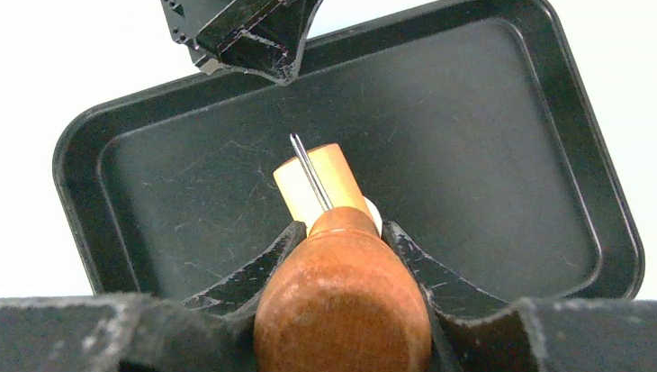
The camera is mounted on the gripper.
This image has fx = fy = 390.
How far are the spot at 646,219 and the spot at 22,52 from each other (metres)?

Around 0.457 meters.

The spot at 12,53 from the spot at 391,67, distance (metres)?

Best guess: 0.250 meters.

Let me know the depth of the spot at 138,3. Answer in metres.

0.265 meters.

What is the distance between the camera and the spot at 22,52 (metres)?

It's roughly 0.258 meters from the lens.

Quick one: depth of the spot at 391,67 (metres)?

Roughly 0.275 meters from the viewpoint.

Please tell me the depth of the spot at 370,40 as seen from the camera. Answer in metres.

It's about 0.262 meters away.

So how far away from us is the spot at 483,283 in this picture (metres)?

Around 0.270 meters.

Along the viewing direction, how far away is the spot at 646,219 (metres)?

That's 0.283 meters.

